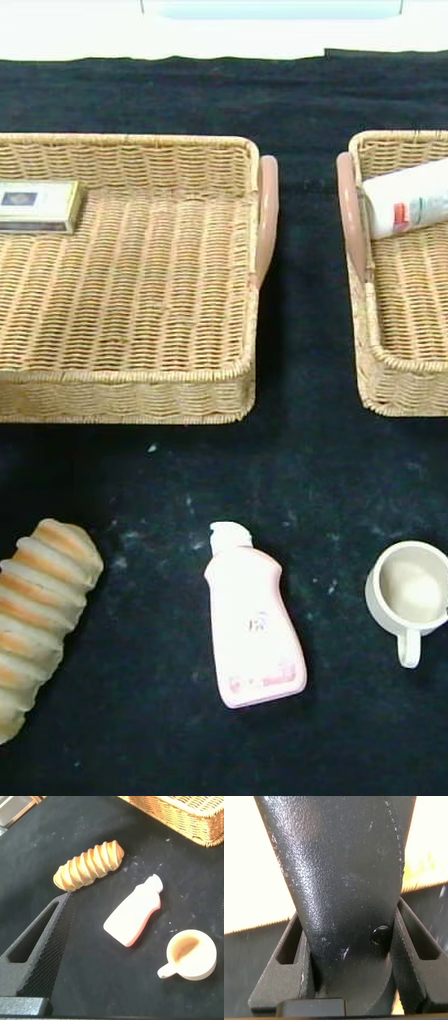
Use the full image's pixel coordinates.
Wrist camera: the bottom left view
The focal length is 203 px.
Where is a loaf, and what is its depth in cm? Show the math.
Location: (89, 863)
Edges: (55, 885), (122, 849)
Apparent size = sqrt((122 - 55)^2 + (885 - 849)^2) = 76 px
Actual size ≈ 14.6 cm
Distance from the camera = focal length * actual size / apparent size = 203 * 14.6 / 76 = 39.0 cm
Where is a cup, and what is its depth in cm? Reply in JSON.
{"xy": [191, 955], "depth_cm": 26.7}
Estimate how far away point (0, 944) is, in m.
0.41
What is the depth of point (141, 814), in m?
0.43
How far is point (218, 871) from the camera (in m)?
0.31
